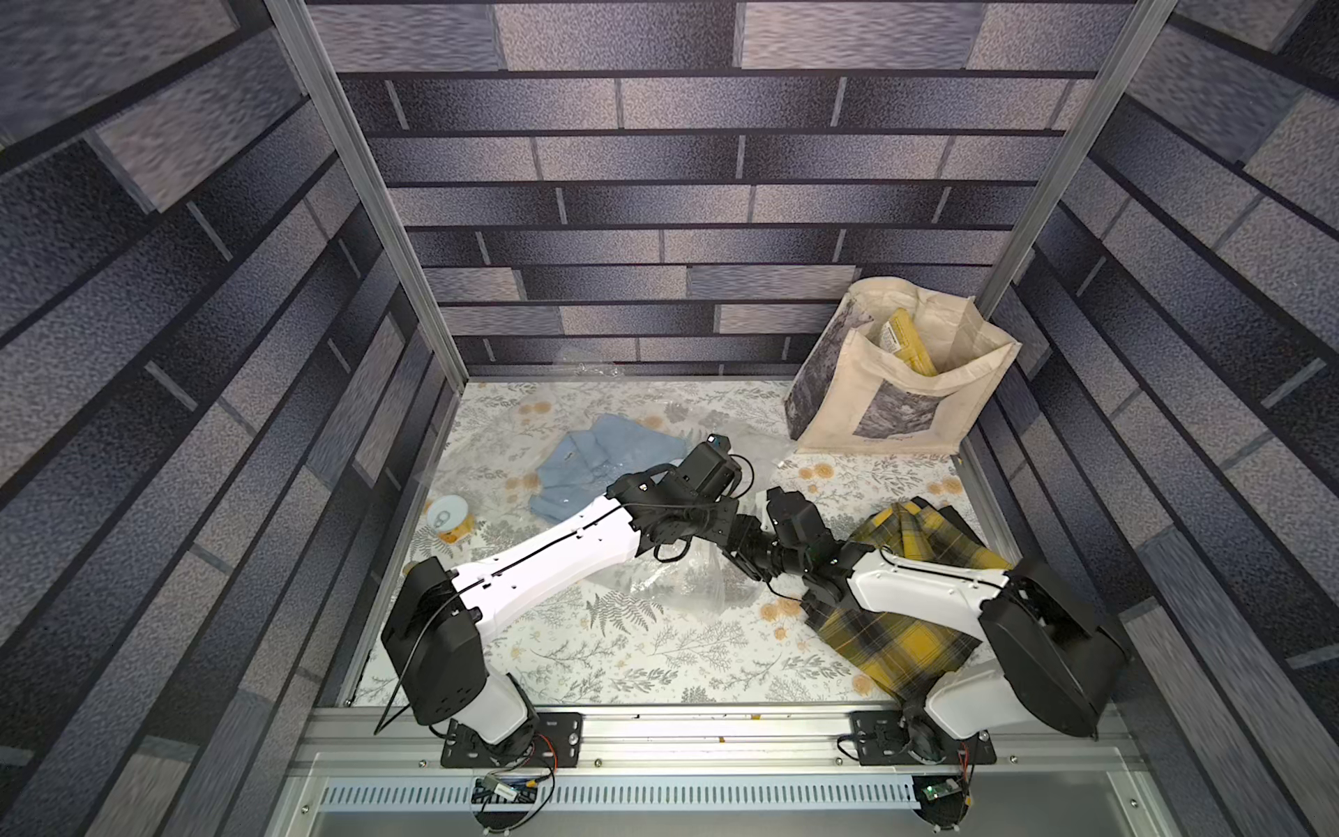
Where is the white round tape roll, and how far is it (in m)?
(446, 513), 0.934 m
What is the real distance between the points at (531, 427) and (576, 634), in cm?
48.0
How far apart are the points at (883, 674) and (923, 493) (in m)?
0.40
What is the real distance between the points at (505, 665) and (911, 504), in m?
0.79
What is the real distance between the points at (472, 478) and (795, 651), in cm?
71.0
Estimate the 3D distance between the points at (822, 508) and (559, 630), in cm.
54.6
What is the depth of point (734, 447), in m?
1.10
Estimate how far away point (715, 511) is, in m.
0.70
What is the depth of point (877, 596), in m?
0.60
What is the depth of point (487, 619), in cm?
43.2
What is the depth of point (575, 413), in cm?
117.3
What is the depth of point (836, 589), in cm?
65.0
